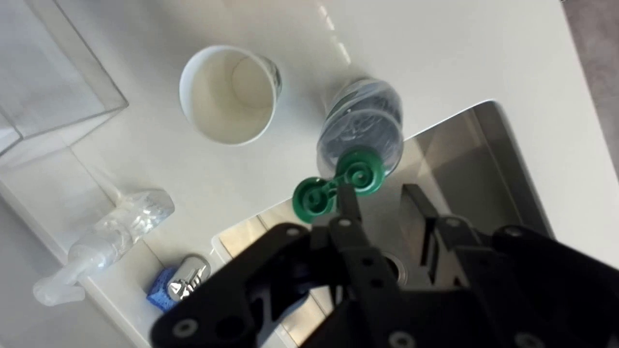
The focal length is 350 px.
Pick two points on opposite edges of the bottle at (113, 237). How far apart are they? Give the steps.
Actual span ≈ 19.1 cm
Endpoints: (44, 304), (162, 190)
Span in pixels = √((162 − 44)² + (304 − 190)²) = 164 px
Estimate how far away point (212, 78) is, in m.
0.369
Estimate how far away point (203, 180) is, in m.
0.477
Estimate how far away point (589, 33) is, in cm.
110.8
